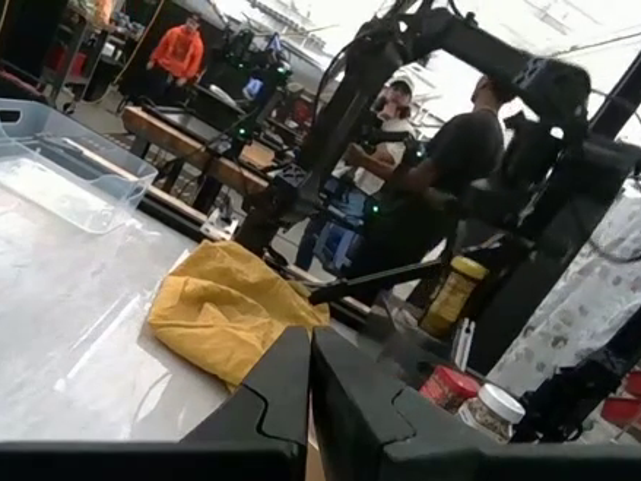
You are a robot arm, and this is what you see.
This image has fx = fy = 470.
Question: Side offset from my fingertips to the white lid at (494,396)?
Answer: Right 8.4 in

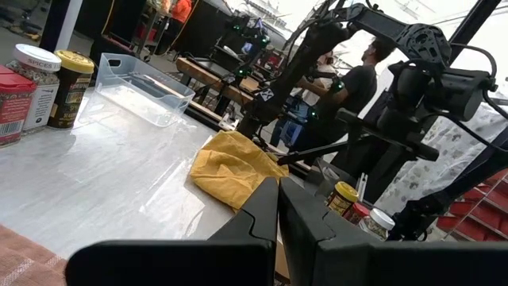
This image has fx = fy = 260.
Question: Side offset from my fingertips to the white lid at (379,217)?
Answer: Right 8.5 in

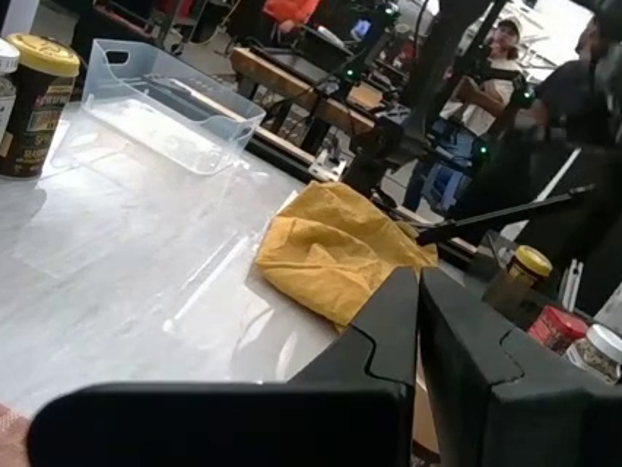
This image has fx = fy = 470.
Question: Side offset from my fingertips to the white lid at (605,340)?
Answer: Right 8.5 in

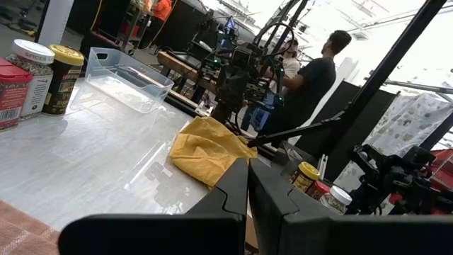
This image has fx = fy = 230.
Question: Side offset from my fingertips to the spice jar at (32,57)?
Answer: Left 10.8 in

